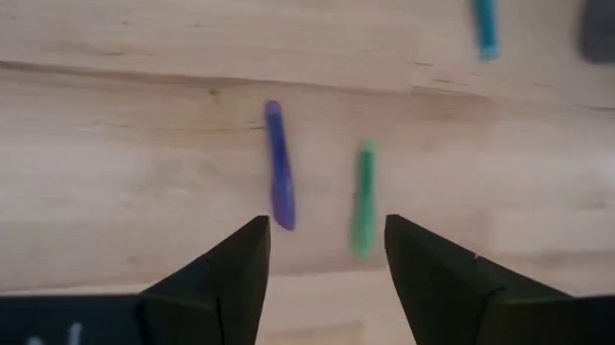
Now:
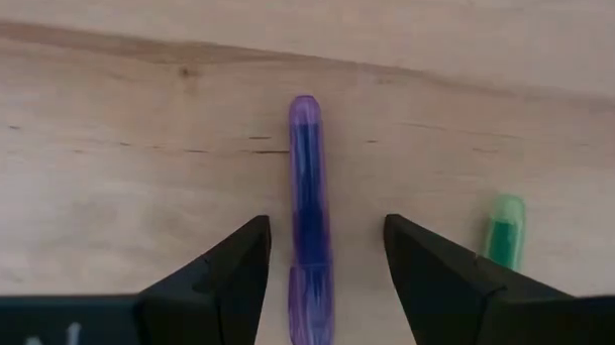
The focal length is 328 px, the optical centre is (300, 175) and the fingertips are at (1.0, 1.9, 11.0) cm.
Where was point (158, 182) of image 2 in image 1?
[201, 148]
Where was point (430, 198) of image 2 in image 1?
[334, 142]
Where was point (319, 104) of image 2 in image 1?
[280, 104]
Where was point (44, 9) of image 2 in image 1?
[138, 65]
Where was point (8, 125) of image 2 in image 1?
[121, 125]
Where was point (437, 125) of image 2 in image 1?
[335, 109]
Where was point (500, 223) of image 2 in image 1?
[366, 152]
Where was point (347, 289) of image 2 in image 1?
[300, 189]
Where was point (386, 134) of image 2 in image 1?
[312, 115]
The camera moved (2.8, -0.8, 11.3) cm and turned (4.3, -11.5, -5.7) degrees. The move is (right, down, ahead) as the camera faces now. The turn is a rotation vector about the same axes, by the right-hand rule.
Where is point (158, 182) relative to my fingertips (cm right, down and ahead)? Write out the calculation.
Same point in image 1: (201, 148)
Lens distortion: small
With the camera's turn undone = (201, 148) rotated by (-4.3, 11.5, 5.7) degrees = (272, 167)
Parallax in x = 272 − 158 = 114 px
Pixels from centre = 272 − 300 = -28 px
Depth = (focal length × move right − pixels from centre × move ahead) / parallax = (328 × 2.8 − (-28) × 11.3) / 114 = (918.4 − (-316.4)) / 114 = 1234.8 / 114 = 10.8 cm
Right of the camera = (x − centre x) × depth / focal length = (158 − 300) × 10.8 / 328 = -4.7 cm
Down from the camera = (y − centre y) × depth / focal length = (182 − 175) × 10.8 / 328 = 0.2 cm
From the fingertips = (right, down, depth) − fingertips = (-4.7, 0.2, 10.8) − (1.0, 1.9, 11.0) = (-5.7, -1.7, -0.2) cm
Would closing now pinch that exact spot? no
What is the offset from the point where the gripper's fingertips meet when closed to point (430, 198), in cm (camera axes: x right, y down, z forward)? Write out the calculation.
Same point in image 1: (334, 142)
Lens distortion: small
With the camera's turn undone = (334, 142) rotated by (-4.3, 11.5, 5.7) degrees = (405, 173)
Parallax in x = 405 − 430 = -25 px
Pixels from centre = 405 − 300 = 105 px
Depth = (focal length × move right − pixels from centre × move ahead) / parallax = (328 × 2.8 − 105 × 11.3) / (-25) = (918.4 − 1186.5) / (-25) = -268.1 / (-25) = 10.7 cm
Right of the camera = (x − centre x) × depth / focal length = (430 − 300) × 10.7 / 328 = 4.2 cm
Down from the camera = (y − centre y) × depth / focal length = (198 − 175) × 10.7 / 328 = 0.8 cm
From the fingertips = (right, down, depth) − fingertips = (4.2, 0.8, 10.7) − (1.0, 1.9, 11.0) = (3.2, -1.1, -0.3) cm
Would closing now pinch that exact spot? maybe
